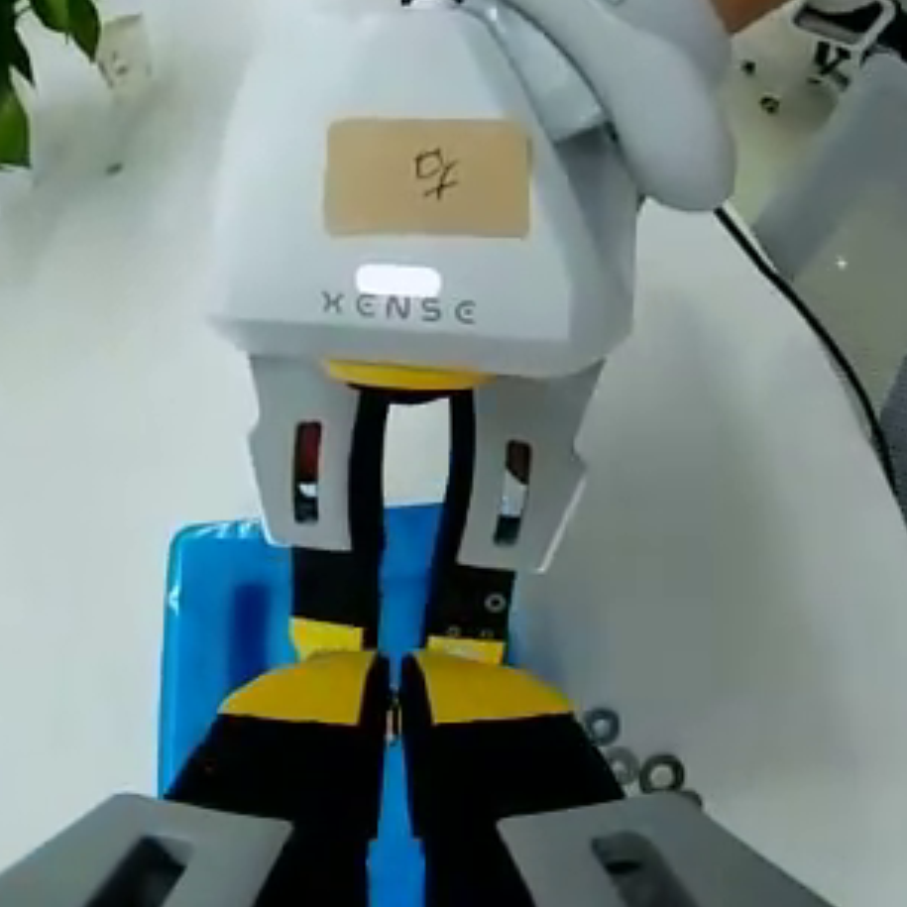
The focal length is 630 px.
* **the blue container located at column 230, row 575 depth from viewpoint (mm):** 247
* **the tan label located at column 399, row 173 length (mm):** 26
* **sensor-to-tan label located at column 399, row 173 distance (mm):** 78
